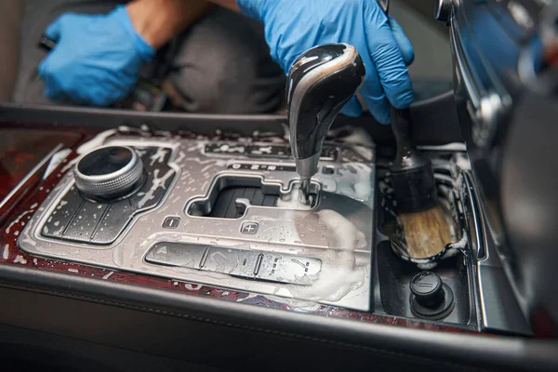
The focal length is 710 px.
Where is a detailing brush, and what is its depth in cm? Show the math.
Position in the image: (417, 193)
Edges: (394, 108), (431, 255)
Size in pixels = √((431 - 394)² + (255 - 108)²) = 152 px
Actual size ≈ 12.6 cm
Depth = focal length × actual size / size in pixels = 710 × 12.6 / 152 = 58.9 cm
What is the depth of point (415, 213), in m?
0.595
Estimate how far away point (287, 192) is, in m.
0.592
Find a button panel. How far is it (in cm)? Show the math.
Position in the image: (238, 262)
Edges: (147, 253), (318, 272)
Size in pixels = √((318 - 147)² + (272 - 253)²) = 172 px
Actual size ≈ 13.1 cm
Depth = focal length × actual size / size in pixels = 710 × 13.1 / 172 = 54.1 cm
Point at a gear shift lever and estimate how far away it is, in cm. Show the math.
Position in the image: (318, 101)
Edges: (301, 200), (335, 44)
Size in pixels = √((335 - 301)² + (200 - 44)²) = 160 px
Actual size ≈ 11.4 cm
Depth = focal length × actual size / size in pixels = 710 × 11.4 / 160 = 50.6 cm
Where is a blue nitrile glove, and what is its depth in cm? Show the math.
Position in the image: (94, 58)
Edges: (43, 78), (141, 38)
Size in pixels = √((141 - 43)² + (78 - 38)²) = 106 px
Actual size ≈ 12.1 cm
Depth = focal length × actual size / size in pixels = 710 × 12.1 / 106 = 81.0 cm
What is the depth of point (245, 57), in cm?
80.6
